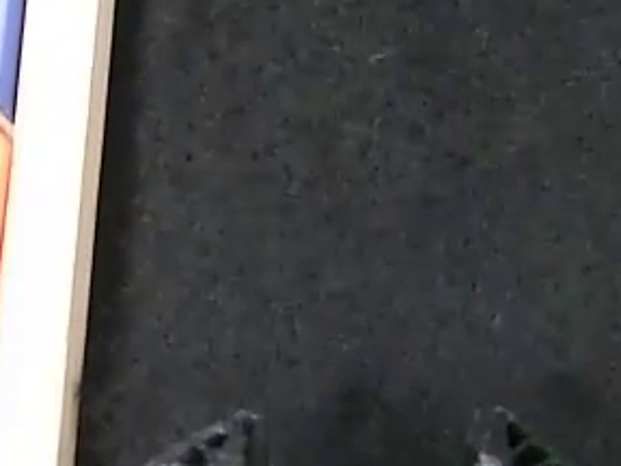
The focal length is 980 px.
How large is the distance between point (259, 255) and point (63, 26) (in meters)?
0.046

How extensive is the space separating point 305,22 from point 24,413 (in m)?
0.074

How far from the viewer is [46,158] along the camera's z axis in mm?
150

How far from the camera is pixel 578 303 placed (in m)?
0.149

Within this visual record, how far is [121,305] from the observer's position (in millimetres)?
151

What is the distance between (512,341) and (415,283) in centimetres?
1.7

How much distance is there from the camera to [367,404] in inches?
5.85

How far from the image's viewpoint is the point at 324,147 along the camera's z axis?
0.507ft

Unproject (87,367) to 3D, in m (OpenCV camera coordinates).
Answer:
(-0.034, 0.021, 0.150)

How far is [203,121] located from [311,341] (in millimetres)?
38

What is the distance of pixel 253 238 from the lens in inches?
6.00

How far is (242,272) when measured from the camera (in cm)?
15.2

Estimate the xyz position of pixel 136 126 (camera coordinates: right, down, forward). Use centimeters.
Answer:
(-2.7, -1.7, 15.5)

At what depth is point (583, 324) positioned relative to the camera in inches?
5.86

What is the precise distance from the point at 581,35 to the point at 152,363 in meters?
0.084

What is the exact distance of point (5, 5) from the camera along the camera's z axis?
0.502 feet

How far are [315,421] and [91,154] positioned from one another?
5.4cm

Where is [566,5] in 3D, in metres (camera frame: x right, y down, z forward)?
(0.040, -0.036, 0.157)
